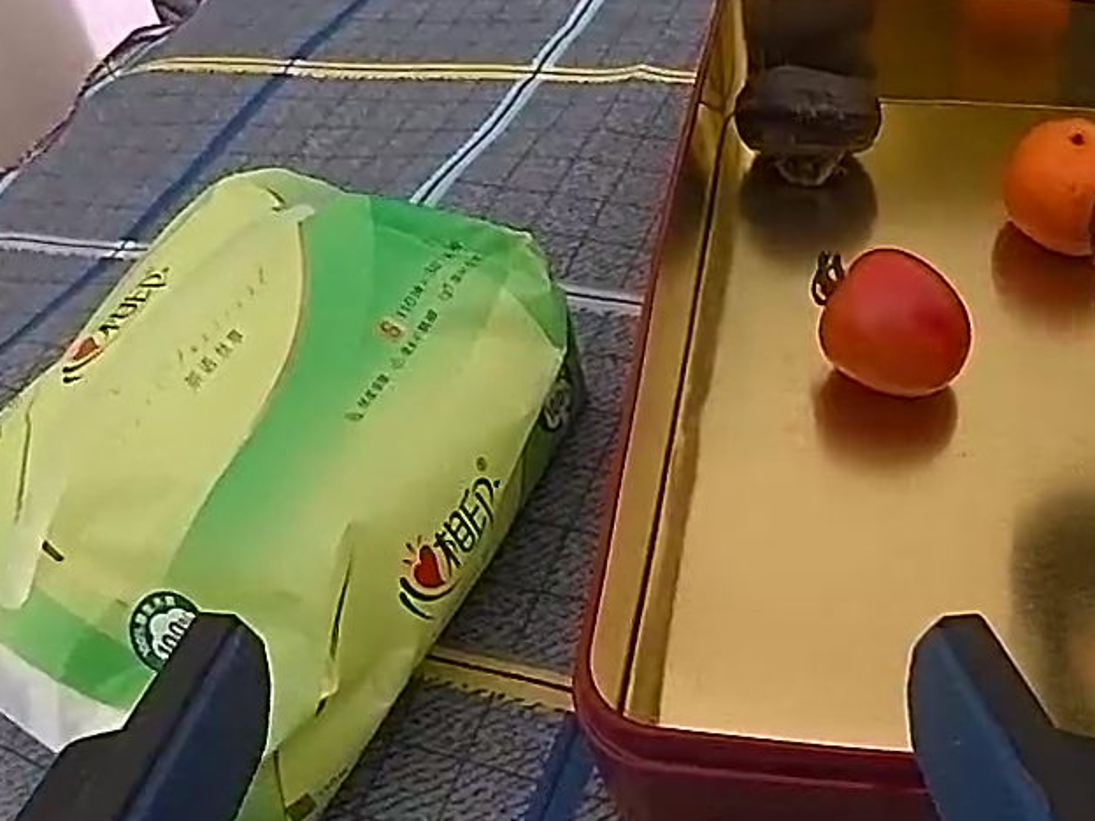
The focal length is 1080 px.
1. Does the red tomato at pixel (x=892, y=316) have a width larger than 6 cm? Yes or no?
No
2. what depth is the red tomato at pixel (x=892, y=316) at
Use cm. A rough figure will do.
Somewhere near 23 cm.
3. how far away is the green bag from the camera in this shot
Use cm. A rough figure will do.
19 cm or so.
